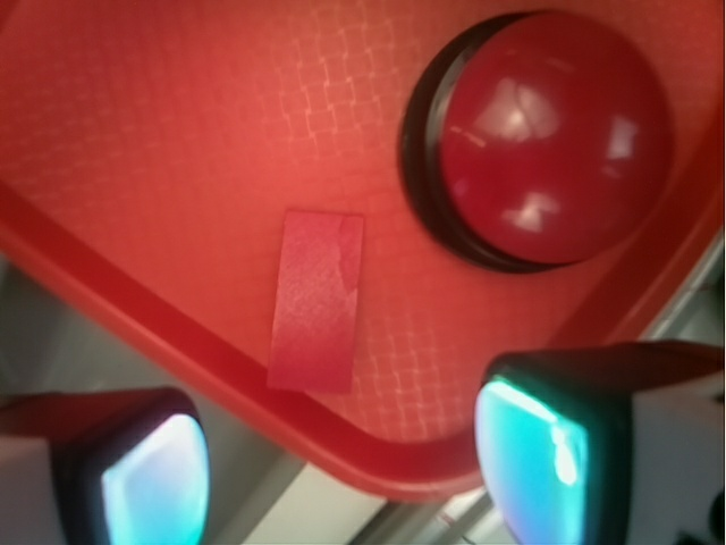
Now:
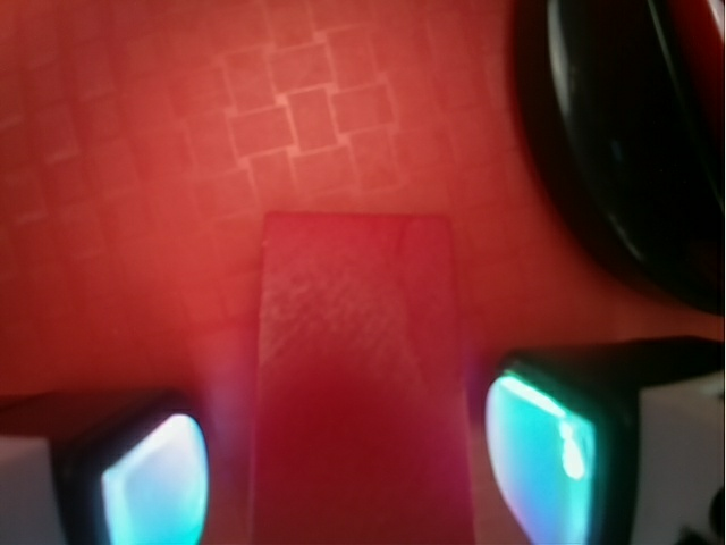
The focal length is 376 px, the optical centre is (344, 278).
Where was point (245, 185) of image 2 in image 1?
[288, 191]
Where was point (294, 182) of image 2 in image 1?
[309, 191]
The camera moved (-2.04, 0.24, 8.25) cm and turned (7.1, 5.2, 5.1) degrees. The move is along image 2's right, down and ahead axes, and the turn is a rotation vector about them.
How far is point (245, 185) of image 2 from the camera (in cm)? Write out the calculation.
Same point in image 1: (288, 191)
Lens distortion: small
With the camera's turn undone = (288, 191) rotated by (-7.1, -5.2, -5.1) degrees = (249, 245)
Disparity in y = 245 - 185 = 60 px
Pixels from centre = 245 - 278 = -33 px
Depth = (focal length * move down - pixels from centre * move ahead) / disparity = (376 * 0.24 - (-33) * 8.25) / 60 = (90.24 - (-272.25)) / 60 = 362.49 / 60 = 6.0 cm
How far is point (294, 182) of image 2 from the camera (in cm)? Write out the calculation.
Same point in image 1: (309, 191)
Lens distortion: small
With the camera's turn undone = (309, 191) rotated by (-7.1, -5.2, -5.1) degrees = (270, 243)
Disparity in y = 243 - 182 = 61 px
Pixels from centre = 243 - 278 = -35 px
Depth = (focal length * move down - pixels from centre * move ahead) / disparity = (376 * 0.24 - (-35) * 8.25) / 61 = (90.24 - (-288.75)) / 61 = 378.99 / 61 = 6.2 cm
